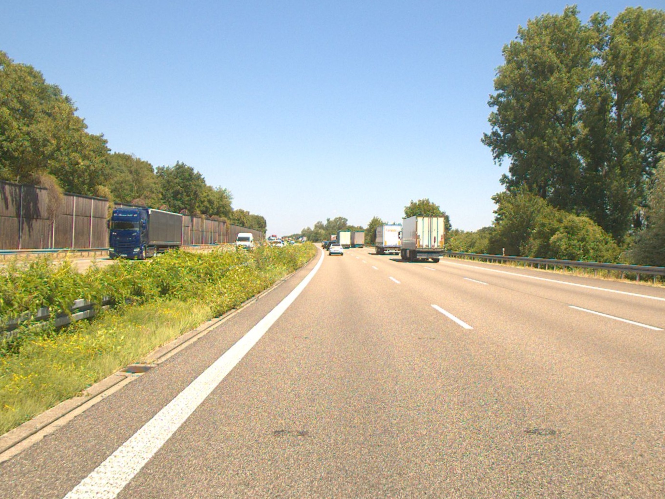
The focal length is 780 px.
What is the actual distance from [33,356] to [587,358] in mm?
7217

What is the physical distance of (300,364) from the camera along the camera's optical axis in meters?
10.3

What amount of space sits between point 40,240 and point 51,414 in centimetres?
5956

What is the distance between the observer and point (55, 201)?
64.6 metres

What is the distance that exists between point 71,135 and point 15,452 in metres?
74.3

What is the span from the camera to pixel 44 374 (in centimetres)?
788

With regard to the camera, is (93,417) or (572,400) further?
(572,400)

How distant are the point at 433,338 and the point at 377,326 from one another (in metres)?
2.13

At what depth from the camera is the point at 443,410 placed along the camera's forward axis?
745cm

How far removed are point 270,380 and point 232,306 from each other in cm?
962

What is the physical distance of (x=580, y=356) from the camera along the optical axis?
1104 centimetres

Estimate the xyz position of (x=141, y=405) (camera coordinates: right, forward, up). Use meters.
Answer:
(-1.84, 7.69, -1.45)

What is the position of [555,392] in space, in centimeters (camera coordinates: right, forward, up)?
(240, 830, -147)

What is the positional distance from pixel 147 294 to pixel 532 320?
25.9 ft

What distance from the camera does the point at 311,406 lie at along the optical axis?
7.62m

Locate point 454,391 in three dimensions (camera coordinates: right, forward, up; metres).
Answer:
(1.30, 8.31, -1.45)

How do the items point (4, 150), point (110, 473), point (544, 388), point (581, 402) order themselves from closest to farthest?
point (110, 473), point (581, 402), point (544, 388), point (4, 150)

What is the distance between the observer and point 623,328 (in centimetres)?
1492

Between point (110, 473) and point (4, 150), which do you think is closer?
point (110, 473)

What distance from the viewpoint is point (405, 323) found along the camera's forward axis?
15803mm

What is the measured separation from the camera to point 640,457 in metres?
5.72

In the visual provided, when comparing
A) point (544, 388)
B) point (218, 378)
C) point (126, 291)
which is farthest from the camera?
point (126, 291)

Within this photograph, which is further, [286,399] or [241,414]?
[286,399]
